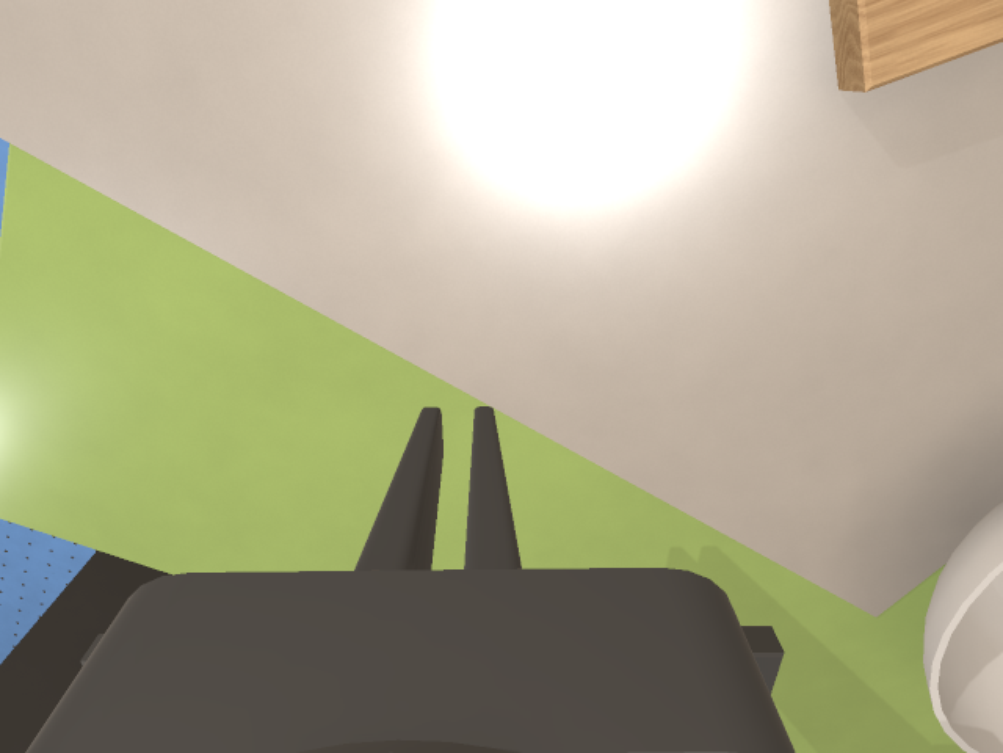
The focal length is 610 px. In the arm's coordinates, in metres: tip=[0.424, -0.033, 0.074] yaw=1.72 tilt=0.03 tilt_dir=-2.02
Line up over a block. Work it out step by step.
Block: at (906, 36)
Where the gripper would land: (472, 335)
Offset right in the picture ~ 0.118 m
Offset up in the picture ~ 0.094 m
Picture right, in the arm's axes = (cos(yaw), sin(yaw)) = (cos(1.72), sin(1.72)) = (-0.149, 0.989)
Picture up, in the arm's axes = (-sin(yaw), cos(yaw)) = (-0.989, -0.149)
Move = offset right * picture right + offset up * picture up = 0.118 * (-0.149, 0.989) + 0.094 * (-0.989, -0.149) = (-0.111, 0.103) m
New position = tip + move = (0.424, -0.033) + (-0.111, 0.103) = (0.313, 0.070) m
Length of the move = sqrt((-0.111)**2 + 0.103**2) = 0.151 m
Lined up to begin with (within 0.02 m)? 0.151 >= 0.02, so no
